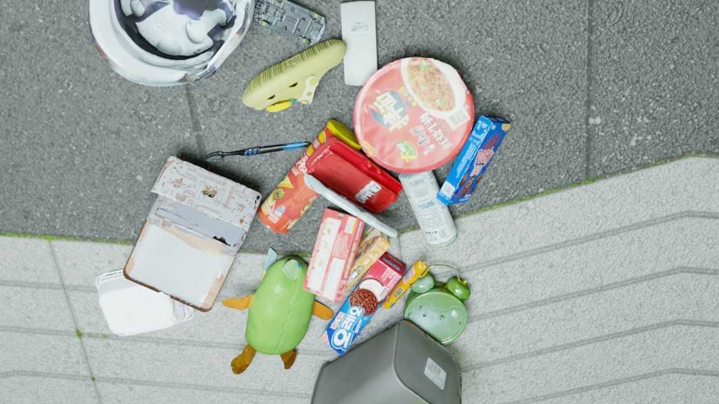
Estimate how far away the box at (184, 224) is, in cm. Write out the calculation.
Endpoints: (216, 173), (163, 293)
True span ~ 23.2 cm
Span in pixels = sqrt((216 - 163)**2 + (293 - 173)**2) = 131 px
Focal length ~ 590 px
Distance from the camera = focal length * true span / span in pixels = 590 * 23.2 / 131 = 104.5 cm
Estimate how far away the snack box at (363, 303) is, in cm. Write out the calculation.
Endpoints: (396, 258), (330, 346)
True span ~ 20.7 cm
Span in pixels = sqrt((396 - 330)**2 + (346 - 258)**2) = 110 px
Distance from the camera = focal length * true span / span in pixels = 590 * 20.7 / 110 = 111.0 cm
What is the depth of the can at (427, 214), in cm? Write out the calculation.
Endpoints: (415, 173), (446, 245)
True span ~ 13.8 cm
Span in pixels = sqrt((446 - 415)**2 + (245 - 173)**2) = 78 px
Distance from the camera = focal length * true span / span in pixels = 590 * 13.8 / 78 = 104.4 cm
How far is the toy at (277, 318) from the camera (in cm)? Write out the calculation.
Endpoints: (302, 258), (234, 373)
True span ~ 25.0 cm
Span in pixels = sqrt((302 - 234)**2 + (373 - 258)**2) = 134 px
Distance from the camera = focal length * true span / span in pixels = 590 * 25.0 / 134 = 110.1 cm
